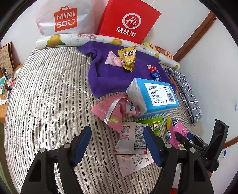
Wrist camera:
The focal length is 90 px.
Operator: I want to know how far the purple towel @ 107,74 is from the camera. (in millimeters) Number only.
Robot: 260
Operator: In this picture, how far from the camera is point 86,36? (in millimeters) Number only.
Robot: 256
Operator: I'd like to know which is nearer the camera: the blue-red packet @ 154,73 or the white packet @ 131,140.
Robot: white packet
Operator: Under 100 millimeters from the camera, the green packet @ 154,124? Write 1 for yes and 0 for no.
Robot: 0
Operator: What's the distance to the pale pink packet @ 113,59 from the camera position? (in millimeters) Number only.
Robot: 279
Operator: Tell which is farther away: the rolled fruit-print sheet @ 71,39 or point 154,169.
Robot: rolled fruit-print sheet @ 71,39
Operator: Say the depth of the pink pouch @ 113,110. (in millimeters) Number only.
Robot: 168
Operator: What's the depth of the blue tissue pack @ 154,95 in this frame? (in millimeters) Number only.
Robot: 209
